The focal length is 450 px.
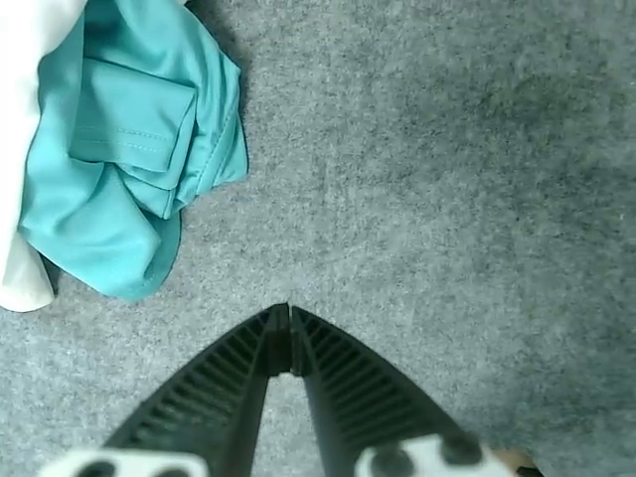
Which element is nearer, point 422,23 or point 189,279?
point 422,23

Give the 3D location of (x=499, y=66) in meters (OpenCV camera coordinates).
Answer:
(0.091, -0.086, 0.223)

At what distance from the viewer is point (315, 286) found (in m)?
0.250

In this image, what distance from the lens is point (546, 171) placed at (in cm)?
22.8

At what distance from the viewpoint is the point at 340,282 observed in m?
0.248

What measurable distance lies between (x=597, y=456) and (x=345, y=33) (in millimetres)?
266

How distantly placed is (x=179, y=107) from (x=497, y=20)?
6.28 inches

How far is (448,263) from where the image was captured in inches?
9.46

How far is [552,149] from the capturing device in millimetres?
226

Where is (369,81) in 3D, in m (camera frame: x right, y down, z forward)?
(0.027, -0.081, 0.230)

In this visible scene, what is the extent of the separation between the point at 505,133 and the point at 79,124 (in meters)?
0.203

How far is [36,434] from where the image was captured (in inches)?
11.23

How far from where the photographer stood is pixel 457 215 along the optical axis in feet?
0.775

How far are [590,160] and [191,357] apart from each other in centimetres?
24.1

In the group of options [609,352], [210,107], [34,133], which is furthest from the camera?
[609,352]

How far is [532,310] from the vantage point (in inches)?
9.44

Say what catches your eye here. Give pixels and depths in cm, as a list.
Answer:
- white shirt (25, 150): 19.2 cm
- crumpled teal shirt (129, 168): 22.2 cm
- grey table (446, 179): 23.4 cm

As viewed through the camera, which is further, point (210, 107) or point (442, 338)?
point (442, 338)
